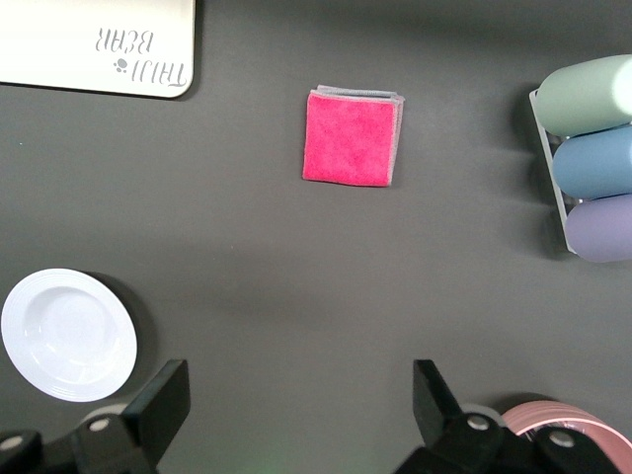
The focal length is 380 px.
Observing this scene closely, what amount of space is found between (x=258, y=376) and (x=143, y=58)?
494 millimetres

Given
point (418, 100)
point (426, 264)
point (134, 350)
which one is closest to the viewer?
point (418, 100)

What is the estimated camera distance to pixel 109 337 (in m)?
0.60

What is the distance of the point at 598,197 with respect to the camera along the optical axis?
0.42 meters

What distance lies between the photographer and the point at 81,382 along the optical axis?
0.61m

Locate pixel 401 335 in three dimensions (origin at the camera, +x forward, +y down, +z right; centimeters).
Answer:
(56.2, 14.3, 12.1)

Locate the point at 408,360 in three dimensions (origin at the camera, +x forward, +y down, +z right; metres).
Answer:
(0.568, 0.183, 0.133)

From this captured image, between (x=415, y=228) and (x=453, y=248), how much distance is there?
60 millimetres

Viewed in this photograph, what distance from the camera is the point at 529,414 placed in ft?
1.65

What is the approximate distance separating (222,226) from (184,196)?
0.07 meters

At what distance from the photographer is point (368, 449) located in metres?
0.60

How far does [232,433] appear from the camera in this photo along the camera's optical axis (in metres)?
0.62

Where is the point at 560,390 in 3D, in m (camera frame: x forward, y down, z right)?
(0.554, 0.223, 0.353)

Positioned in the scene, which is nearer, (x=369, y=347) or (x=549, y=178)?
(x=549, y=178)

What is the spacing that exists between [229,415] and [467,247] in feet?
1.49

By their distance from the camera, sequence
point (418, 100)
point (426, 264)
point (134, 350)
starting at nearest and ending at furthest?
point (418, 100)
point (426, 264)
point (134, 350)

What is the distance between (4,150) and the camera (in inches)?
22.47

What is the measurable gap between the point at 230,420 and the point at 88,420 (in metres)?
0.57

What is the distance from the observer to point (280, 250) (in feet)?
1.82

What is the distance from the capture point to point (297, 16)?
0.49m

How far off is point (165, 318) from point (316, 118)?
0.38m

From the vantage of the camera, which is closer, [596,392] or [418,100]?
[418,100]

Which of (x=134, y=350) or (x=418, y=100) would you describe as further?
(x=134, y=350)
